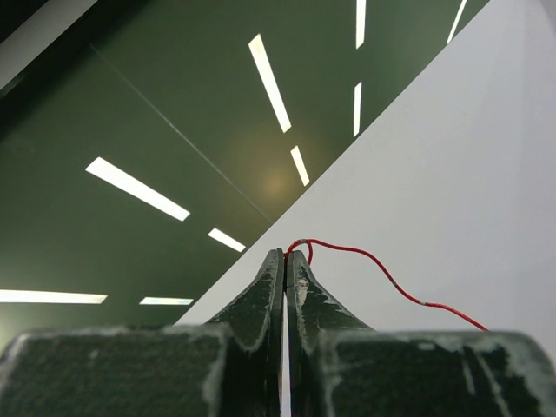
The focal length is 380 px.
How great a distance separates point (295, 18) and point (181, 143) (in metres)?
0.515

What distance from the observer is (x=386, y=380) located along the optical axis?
30 millimetres

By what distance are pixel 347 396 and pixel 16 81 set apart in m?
1.363

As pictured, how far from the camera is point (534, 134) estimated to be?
74.6cm

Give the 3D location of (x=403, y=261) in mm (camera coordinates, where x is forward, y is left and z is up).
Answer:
(742, -252, -107)

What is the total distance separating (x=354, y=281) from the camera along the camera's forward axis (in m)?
0.749

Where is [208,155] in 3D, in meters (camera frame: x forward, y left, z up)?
(1.258, 0.229, 0.178)

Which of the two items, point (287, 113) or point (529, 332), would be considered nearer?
point (529, 332)

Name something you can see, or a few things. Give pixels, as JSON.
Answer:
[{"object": "red cable", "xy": [395, 285]}]

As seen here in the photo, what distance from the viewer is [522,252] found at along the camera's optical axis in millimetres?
706

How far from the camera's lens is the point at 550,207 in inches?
28.06

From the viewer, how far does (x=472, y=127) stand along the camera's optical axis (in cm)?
77.4

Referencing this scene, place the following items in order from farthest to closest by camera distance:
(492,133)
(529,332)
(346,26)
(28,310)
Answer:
(28,310), (346,26), (492,133), (529,332)

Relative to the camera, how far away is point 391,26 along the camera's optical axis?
108.3 cm

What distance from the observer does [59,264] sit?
1.287m

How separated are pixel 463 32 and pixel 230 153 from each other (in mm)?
764

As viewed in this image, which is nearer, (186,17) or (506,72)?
(506,72)

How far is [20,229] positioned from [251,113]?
783mm
